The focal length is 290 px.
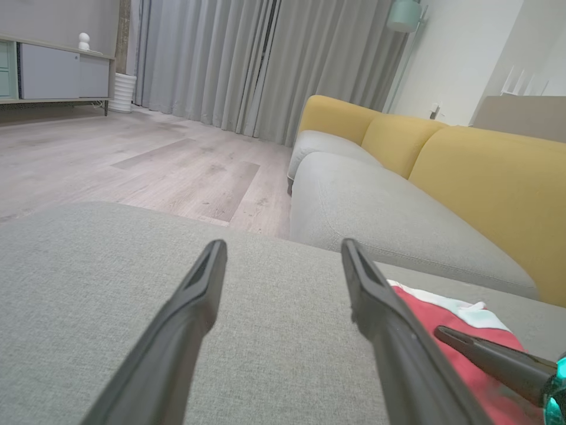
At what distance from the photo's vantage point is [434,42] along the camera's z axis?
2.54 meters

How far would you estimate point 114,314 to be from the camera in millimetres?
226

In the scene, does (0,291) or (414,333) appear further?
(0,291)

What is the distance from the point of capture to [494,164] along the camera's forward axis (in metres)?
1.01

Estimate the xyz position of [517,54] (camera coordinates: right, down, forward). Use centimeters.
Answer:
(130.6, -88.0, 158.5)

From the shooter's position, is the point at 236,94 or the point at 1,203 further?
the point at 236,94

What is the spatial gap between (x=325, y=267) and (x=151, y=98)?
3.80 meters

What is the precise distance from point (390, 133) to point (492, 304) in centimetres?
188.2

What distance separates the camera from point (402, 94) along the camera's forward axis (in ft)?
9.68

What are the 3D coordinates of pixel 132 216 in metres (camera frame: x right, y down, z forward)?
(-0.211, 0.006, 0.403)

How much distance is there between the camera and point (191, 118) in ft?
11.74

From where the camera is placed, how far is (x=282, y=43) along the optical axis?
3.29 meters

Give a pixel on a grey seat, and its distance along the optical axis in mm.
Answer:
[376,213], 731 mm

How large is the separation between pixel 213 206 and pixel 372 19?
10.009ft

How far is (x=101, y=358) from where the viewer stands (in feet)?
0.62

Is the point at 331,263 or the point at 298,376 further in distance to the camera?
the point at 331,263

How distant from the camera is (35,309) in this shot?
0.21 m

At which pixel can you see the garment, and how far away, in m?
(444, 304), 0.294 m

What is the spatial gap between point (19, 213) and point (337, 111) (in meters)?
2.44
